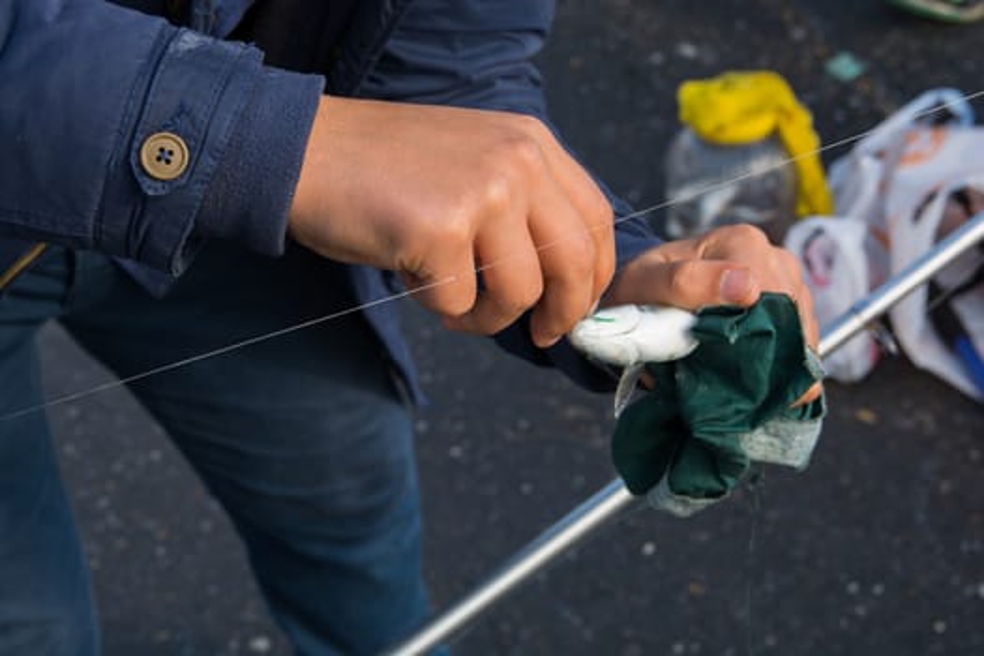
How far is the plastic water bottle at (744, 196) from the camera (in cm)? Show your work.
Endpoints: (664, 184), (796, 184)
True size ≈ 27.7 cm
Apparent size = 796 − 664 = 132 px
Focal length ≈ 1290 px
Distance from the camera = focal length × true size ÷ apparent size = 1290 × 27.7 ÷ 132 = 270.7 cm
